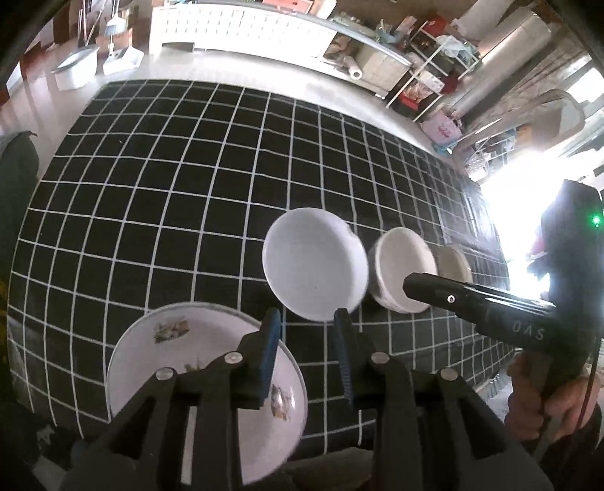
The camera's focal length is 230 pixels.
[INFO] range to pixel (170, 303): 0.21 meters
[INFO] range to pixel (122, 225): 0.21 meters
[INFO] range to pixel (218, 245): 0.25 meters
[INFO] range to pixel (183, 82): 0.30 meters
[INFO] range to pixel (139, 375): 0.15 meters
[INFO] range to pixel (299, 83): 1.12 meters
